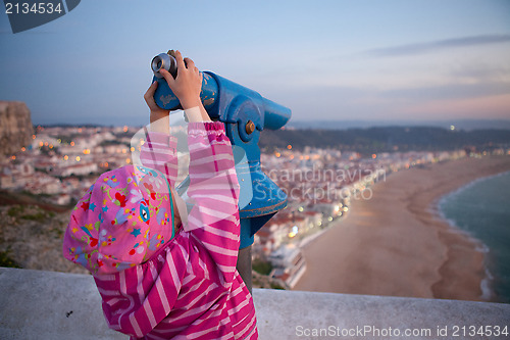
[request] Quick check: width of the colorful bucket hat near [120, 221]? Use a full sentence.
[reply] The colorful bucket hat near [120, 221] has a width of 7.7 inches.
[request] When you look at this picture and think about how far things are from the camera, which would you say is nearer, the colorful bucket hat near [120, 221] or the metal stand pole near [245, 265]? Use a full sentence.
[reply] Looking at the colorful bucket hat near [120, 221] and the metal stand pole near [245, 265], the camera sits closer to the colorful bucket hat.
